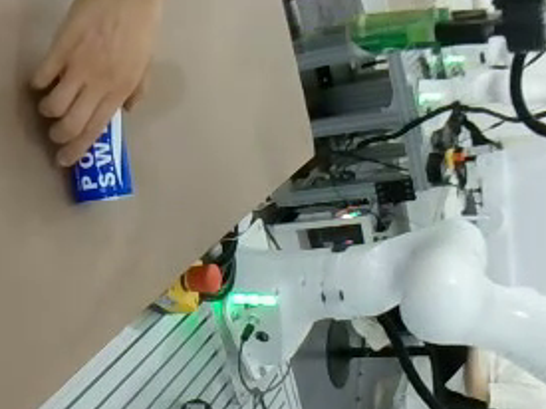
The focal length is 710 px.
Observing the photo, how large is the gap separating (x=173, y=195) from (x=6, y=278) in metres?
0.285

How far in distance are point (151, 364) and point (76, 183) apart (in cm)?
38.8

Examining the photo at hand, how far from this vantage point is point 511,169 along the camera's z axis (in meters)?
2.860

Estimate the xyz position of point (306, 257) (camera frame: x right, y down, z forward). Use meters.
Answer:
(0.054, 0.082, 1.139)

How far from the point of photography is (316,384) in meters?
4.146

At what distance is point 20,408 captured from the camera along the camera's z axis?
21.69 inches

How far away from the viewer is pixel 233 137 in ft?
3.193

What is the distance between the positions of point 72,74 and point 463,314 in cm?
63.6

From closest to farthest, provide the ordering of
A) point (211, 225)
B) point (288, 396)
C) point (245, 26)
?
point (211, 225) < point (245, 26) < point (288, 396)

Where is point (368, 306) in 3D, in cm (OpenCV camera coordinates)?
(14.7, 15.2, 107.9)

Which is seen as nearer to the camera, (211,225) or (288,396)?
(211,225)

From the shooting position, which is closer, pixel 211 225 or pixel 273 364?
pixel 211 225

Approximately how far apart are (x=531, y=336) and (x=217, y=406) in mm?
494

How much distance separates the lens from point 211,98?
92.8 cm

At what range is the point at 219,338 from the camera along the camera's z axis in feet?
3.687

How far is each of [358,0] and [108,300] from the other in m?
4.198

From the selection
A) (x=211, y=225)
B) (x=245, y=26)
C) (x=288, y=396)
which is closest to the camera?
(x=211, y=225)

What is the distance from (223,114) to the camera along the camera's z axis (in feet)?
3.133

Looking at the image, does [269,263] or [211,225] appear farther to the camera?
[269,263]

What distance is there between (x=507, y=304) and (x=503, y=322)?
0.085 ft

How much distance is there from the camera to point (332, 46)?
10.659ft

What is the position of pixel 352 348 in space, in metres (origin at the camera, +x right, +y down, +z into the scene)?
(0.544, 0.953, 4.736)

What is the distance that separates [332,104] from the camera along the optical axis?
334.4 centimetres
